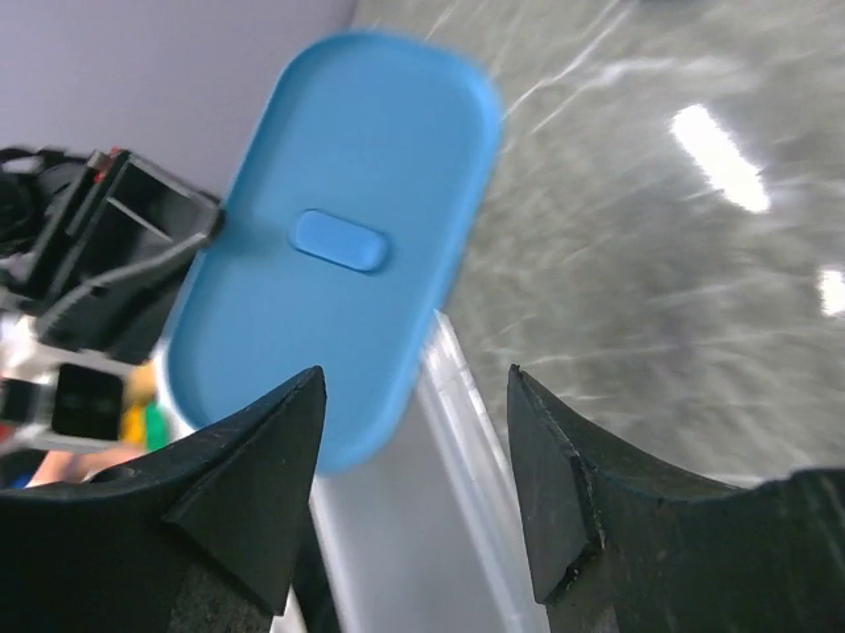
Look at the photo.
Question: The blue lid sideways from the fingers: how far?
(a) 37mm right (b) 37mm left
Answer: b

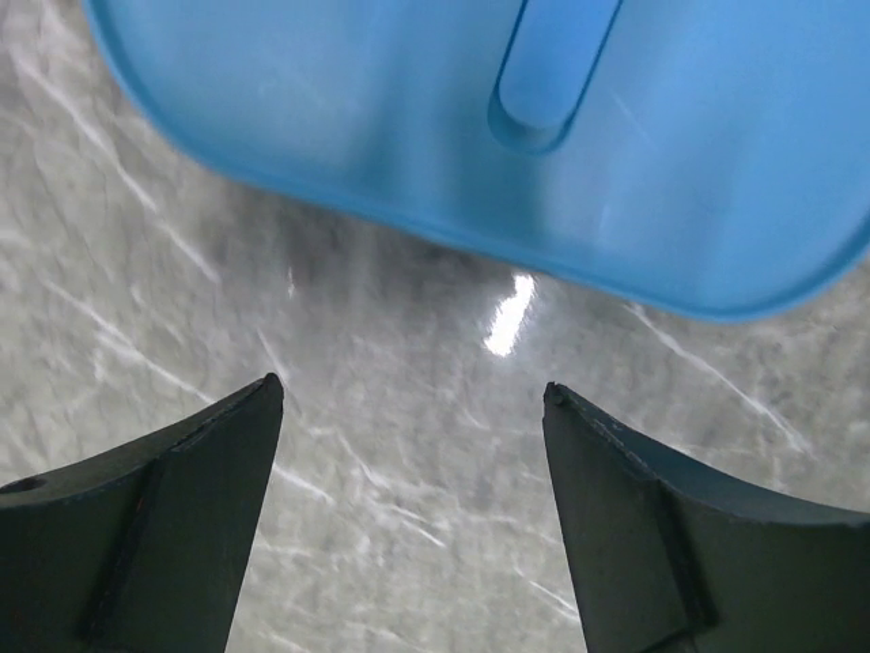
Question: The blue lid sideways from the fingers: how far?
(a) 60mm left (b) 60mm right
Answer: b

